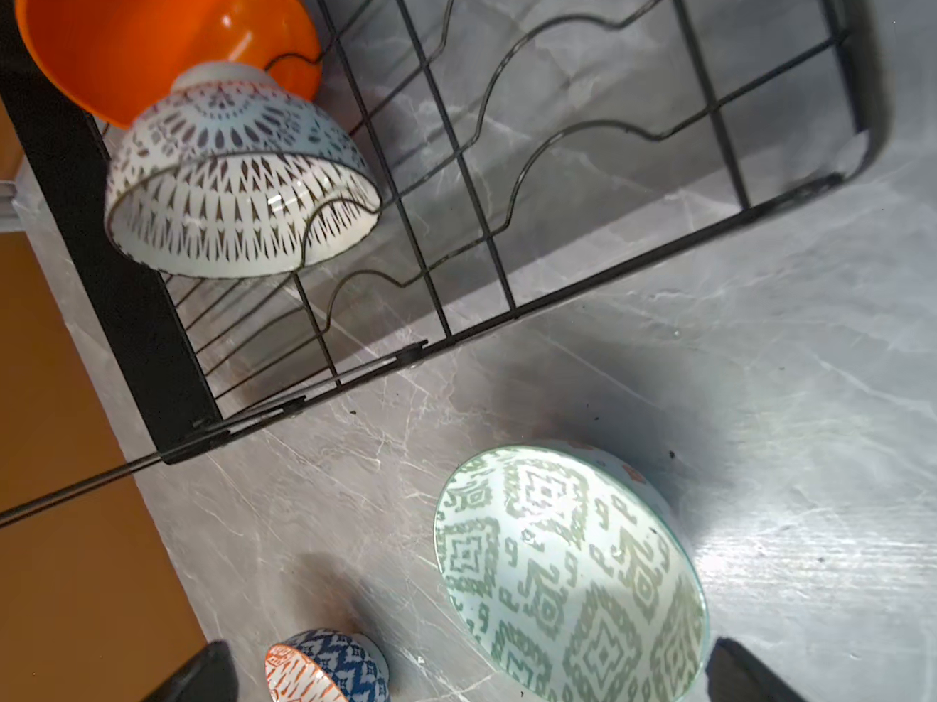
Which thirds line could the plain orange bowl @ (114, 37) reach without crossing the centre of the frame: right or left?
A. left B. right
Answer: A
Which direction of camera yaw, right or left, would take the white lattice bowl @ (238, 176) farther from the middle of the image?
A. left B. right
Answer: B
To bring the plain orange bowl @ (114, 37) to the middle of the view, should the image content be dragged left or right?
A. right B. left
Answer: A
